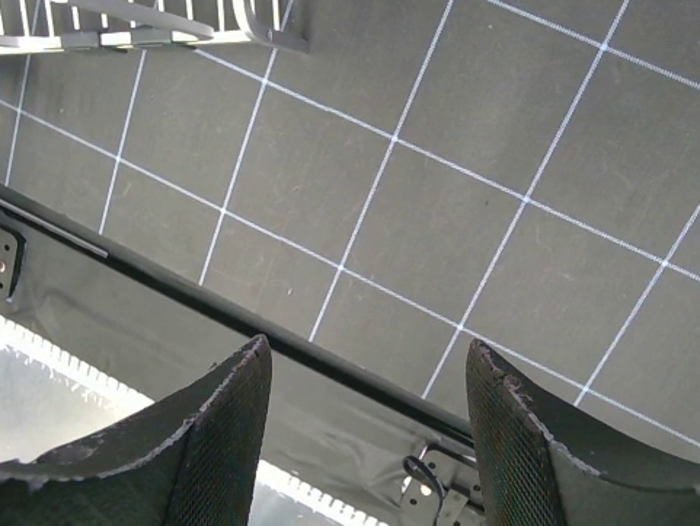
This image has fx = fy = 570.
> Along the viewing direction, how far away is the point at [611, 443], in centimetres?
It's about 7.9 cm away.
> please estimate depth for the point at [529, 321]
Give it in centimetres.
41.8 cm, roughly.
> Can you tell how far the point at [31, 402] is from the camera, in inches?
About 23.0 in.
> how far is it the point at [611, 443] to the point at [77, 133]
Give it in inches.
The distance is about 20.3 in.
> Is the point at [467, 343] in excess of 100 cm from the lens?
no
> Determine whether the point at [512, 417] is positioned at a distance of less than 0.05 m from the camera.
no
